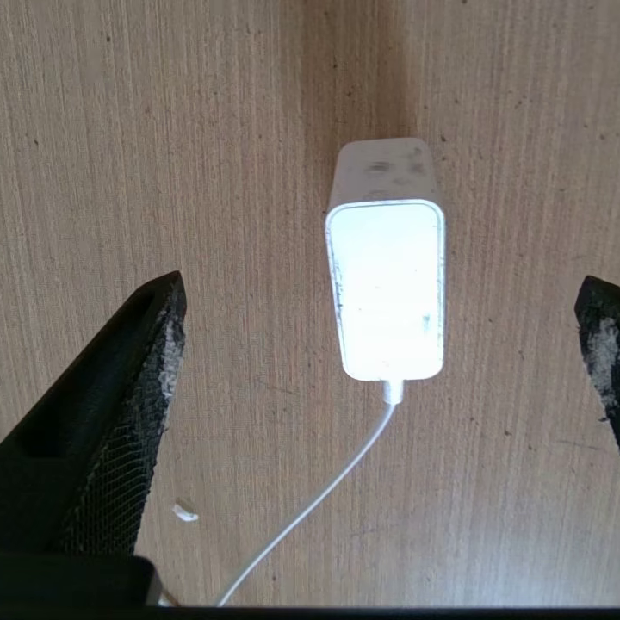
Prompt: How wide do my fingers need to spread to hold the white adapter located at (386, 220)?
Response: 2.6 cm.

Prompt: In this picture, how far from the camera is the white adapter located at (386, 220)?
Response: 12.2 cm.

